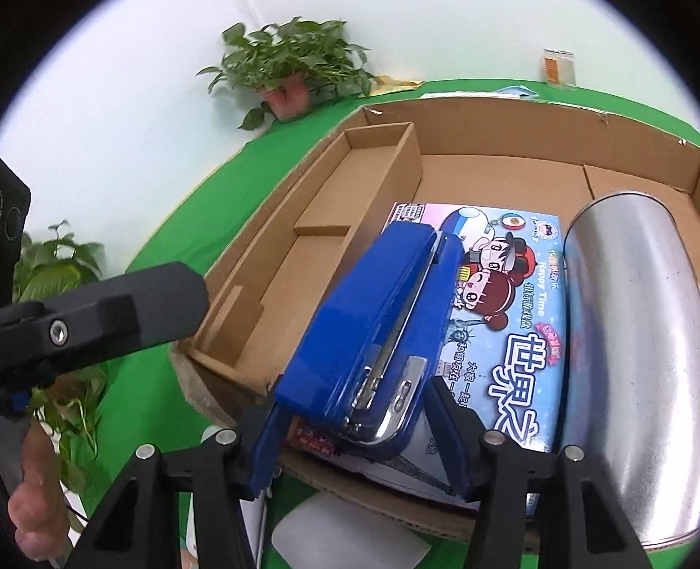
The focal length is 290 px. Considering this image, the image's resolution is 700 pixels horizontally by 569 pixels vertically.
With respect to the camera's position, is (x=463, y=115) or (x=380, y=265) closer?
(x=380, y=265)

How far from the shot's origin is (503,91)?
1.442ft

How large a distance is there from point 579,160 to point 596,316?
9.90 inches

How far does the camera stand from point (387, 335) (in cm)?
12.3

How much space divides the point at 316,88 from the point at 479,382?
866 mm

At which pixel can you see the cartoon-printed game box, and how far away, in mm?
(519, 337), 116 mm

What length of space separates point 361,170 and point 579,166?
9.58 inches

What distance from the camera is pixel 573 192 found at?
0.20 m

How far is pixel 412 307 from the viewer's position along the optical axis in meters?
0.14

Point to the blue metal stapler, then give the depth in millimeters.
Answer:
(379, 319), 115 millimeters

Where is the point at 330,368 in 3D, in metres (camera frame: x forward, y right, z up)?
(0.100, -0.007, -0.030)

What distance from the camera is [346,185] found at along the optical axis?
0.23m

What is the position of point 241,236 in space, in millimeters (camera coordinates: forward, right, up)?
(193, -78, 35)

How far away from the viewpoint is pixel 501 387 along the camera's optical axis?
4.16 inches

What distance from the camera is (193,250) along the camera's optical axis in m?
0.40

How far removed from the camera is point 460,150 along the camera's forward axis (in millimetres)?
289

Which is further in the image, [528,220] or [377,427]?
[528,220]

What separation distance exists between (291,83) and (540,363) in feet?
2.75

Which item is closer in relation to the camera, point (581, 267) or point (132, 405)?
point (581, 267)
